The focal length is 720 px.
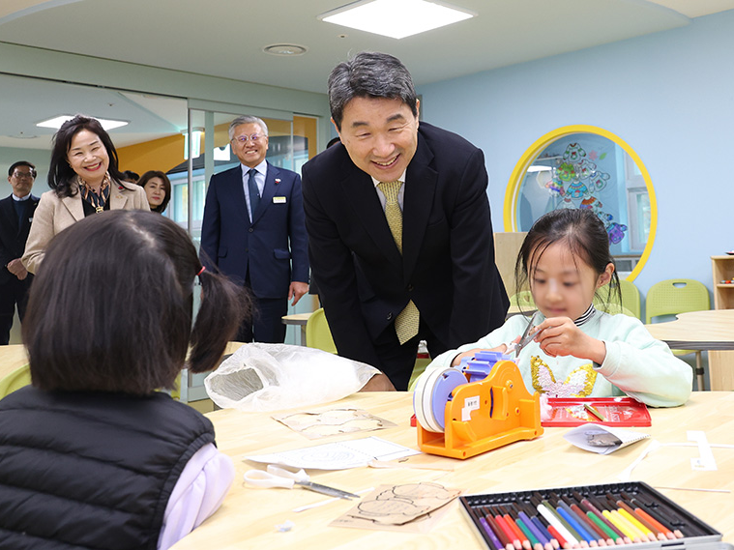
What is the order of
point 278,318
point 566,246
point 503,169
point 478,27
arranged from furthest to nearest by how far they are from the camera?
point 503,169 > point 478,27 > point 278,318 > point 566,246

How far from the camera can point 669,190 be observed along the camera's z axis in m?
5.51

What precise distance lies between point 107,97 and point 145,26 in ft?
4.05

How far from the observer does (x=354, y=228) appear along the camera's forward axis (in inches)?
81.2

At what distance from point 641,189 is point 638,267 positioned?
62cm

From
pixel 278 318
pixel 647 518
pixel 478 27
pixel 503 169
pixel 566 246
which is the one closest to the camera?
pixel 647 518

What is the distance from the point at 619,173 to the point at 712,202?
792mm

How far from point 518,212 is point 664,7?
7.01 feet

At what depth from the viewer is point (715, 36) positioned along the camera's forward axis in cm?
524

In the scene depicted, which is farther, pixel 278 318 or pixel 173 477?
pixel 278 318

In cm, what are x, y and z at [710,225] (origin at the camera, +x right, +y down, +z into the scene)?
(255, -37, 532)

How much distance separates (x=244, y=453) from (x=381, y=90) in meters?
0.95

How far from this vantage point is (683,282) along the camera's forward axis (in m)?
5.46

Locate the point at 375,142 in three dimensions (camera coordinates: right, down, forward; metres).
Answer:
(0.02, -0.33, 1.79)

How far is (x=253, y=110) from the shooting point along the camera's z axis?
269 inches

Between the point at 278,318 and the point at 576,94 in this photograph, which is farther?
the point at 576,94

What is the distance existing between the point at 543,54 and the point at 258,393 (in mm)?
5383

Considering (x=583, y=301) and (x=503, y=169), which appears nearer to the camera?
(x=583, y=301)

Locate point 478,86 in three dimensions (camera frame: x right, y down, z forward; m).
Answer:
(1.05, -1.77, 6.74)

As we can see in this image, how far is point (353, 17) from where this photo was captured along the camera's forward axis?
16.5 feet

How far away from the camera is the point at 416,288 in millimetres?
2145

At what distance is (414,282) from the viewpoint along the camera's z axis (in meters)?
2.14

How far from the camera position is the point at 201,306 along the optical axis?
1023 mm
